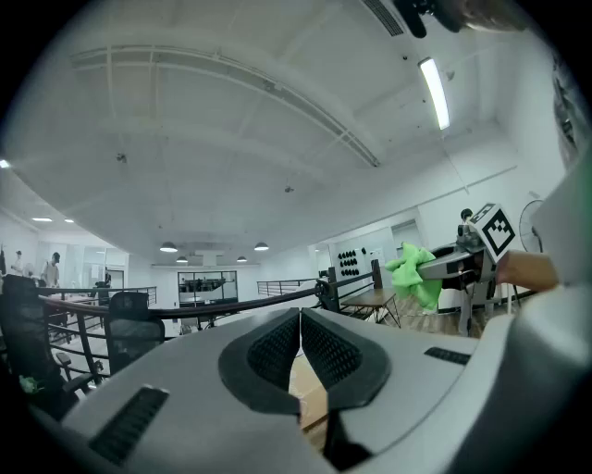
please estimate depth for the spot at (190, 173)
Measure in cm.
260.3 cm
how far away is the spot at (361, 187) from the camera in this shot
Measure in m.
3.335 m
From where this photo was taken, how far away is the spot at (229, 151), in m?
2.360 m
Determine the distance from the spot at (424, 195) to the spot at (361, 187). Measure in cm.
151.8 cm
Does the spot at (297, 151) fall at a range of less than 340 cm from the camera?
yes
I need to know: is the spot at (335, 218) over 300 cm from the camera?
yes
